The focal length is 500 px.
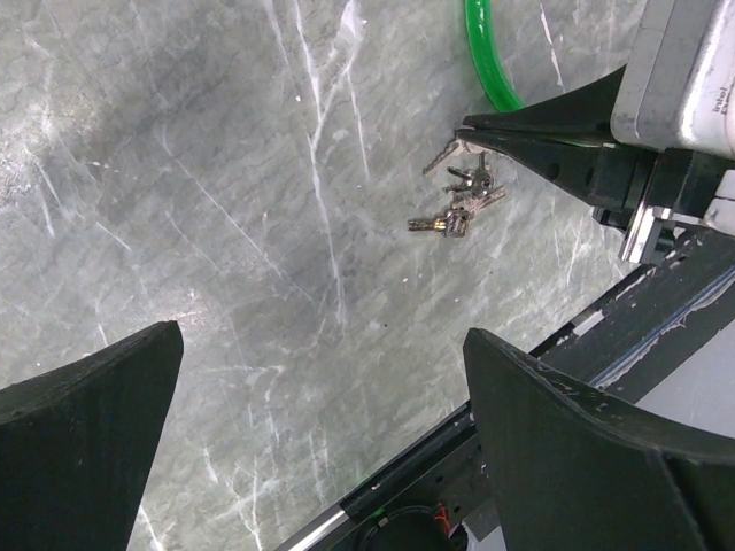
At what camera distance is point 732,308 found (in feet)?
1.535

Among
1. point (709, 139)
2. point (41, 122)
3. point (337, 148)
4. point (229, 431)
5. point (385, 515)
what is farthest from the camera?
point (385, 515)

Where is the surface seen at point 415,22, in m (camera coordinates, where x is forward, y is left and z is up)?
(0.265, -0.025, 0.135)

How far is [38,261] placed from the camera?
0.223 m

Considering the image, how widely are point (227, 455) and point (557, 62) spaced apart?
1.035 ft

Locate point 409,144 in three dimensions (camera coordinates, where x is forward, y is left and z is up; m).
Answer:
(0.285, -0.024, 0.075)

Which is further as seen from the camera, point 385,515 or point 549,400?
point 385,515

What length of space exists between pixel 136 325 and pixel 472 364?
7.30 inches

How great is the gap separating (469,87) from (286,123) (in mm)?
112

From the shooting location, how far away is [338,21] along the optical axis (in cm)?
24.8

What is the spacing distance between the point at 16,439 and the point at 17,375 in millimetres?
202

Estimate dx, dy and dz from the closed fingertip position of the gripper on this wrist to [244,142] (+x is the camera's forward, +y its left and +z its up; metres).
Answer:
(0.098, 0.048, 0.085)

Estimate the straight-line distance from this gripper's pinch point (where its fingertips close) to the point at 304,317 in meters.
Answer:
0.144

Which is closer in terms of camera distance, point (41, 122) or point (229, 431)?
point (41, 122)

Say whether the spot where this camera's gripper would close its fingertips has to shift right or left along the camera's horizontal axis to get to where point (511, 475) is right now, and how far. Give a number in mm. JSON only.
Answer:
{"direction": "right", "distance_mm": 45}

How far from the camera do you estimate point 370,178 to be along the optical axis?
0.281 m

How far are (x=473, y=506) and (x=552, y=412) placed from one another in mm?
352

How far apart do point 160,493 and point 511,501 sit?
249 millimetres

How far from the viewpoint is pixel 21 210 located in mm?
214

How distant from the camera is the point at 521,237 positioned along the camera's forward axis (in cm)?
34.3

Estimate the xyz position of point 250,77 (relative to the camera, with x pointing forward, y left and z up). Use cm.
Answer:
(23.8, 5.7, 9.6)

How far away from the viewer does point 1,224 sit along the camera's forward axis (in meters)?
0.212

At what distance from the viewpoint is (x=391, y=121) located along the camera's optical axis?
276mm

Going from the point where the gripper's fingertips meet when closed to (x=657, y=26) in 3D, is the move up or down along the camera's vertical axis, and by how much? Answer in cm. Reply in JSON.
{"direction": "up", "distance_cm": 8.4}

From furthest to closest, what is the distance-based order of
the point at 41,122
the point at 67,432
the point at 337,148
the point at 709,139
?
the point at 337,148
the point at 41,122
the point at 709,139
the point at 67,432

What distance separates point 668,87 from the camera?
13.1cm

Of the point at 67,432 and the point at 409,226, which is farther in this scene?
the point at 409,226
